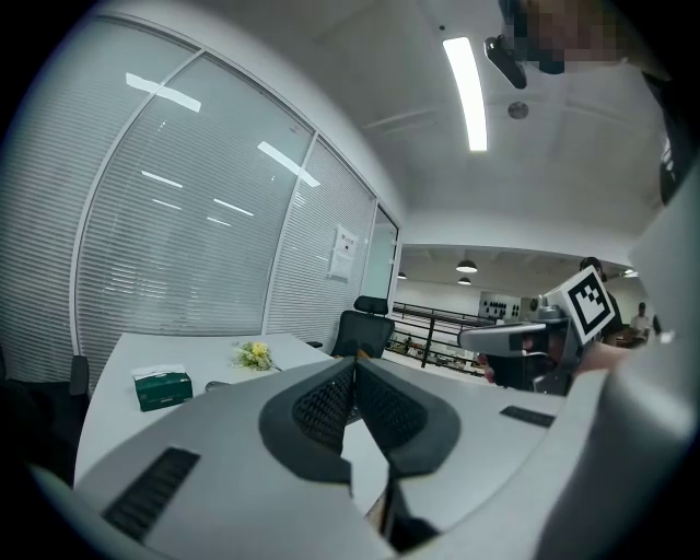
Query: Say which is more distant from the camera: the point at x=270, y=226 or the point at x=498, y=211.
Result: point at x=498, y=211
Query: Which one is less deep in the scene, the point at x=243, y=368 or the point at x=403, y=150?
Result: point at x=243, y=368
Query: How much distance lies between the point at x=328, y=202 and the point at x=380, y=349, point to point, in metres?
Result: 1.32
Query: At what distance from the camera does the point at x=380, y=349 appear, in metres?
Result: 1.31
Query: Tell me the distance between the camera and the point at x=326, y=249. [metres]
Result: 1.39
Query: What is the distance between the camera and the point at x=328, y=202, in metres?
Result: 1.34
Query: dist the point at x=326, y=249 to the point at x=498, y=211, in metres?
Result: 2.59
